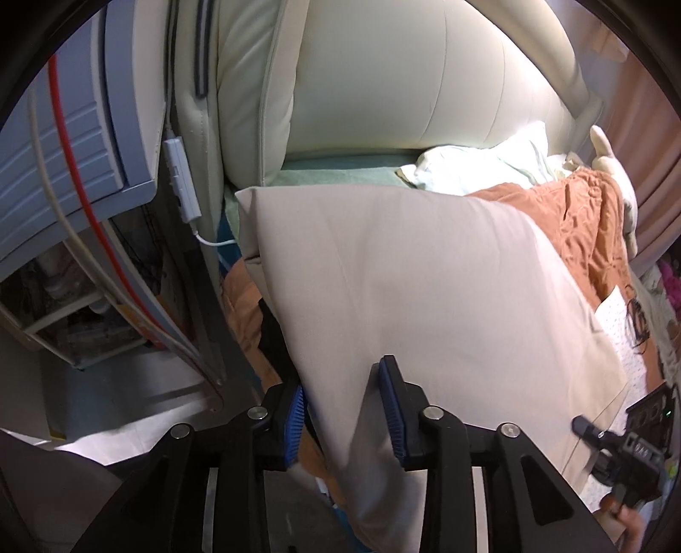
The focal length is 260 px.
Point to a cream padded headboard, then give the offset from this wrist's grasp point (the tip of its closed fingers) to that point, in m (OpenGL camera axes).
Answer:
(383, 85), offset (0.058, 0.323, -0.138)

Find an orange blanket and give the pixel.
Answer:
(592, 225)

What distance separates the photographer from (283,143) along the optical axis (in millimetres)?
265

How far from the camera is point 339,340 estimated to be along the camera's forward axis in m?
0.113

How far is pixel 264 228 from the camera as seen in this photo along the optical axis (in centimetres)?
12.4

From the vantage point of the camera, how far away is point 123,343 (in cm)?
46.8

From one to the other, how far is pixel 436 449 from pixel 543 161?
0.844 metres

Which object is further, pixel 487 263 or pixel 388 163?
pixel 388 163

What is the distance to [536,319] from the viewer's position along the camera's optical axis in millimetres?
171

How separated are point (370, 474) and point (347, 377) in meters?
0.044

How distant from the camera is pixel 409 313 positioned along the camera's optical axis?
139mm

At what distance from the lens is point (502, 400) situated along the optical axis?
133 millimetres

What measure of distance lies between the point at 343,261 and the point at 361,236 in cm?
2.3

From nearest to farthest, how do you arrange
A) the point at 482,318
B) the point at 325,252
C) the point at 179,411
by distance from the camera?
1. the point at 325,252
2. the point at 482,318
3. the point at 179,411

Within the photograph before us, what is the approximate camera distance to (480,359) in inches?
5.58

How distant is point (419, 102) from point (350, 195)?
306 millimetres

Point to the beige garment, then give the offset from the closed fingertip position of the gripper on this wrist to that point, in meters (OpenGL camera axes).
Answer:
[426,289], offset (0.050, 0.038, -0.019)

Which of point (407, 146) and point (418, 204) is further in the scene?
point (407, 146)

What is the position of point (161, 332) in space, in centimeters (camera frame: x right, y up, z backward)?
(-22.5, -4.5, -26.8)

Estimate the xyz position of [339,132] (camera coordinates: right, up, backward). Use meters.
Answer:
(-0.003, 0.230, -0.318)
